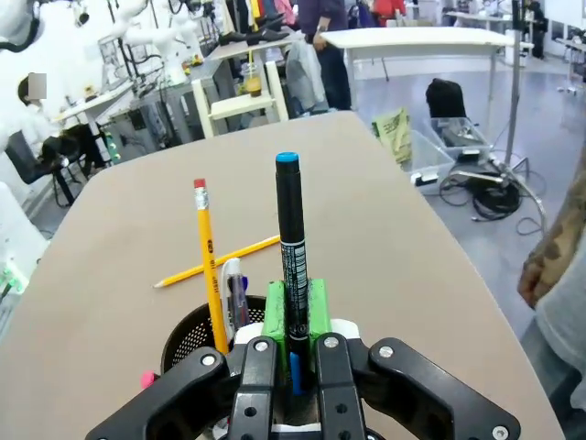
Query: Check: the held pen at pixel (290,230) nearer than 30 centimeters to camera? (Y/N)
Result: Y
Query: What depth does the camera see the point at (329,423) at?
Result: About 7.1 centimeters from the camera.
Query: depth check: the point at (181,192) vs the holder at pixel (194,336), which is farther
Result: I think the point at (181,192).
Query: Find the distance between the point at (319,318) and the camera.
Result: Somewhere near 11.5 centimeters.
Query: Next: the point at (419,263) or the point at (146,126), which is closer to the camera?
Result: The point at (419,263), I think.
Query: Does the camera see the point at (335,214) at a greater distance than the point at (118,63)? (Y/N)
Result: N
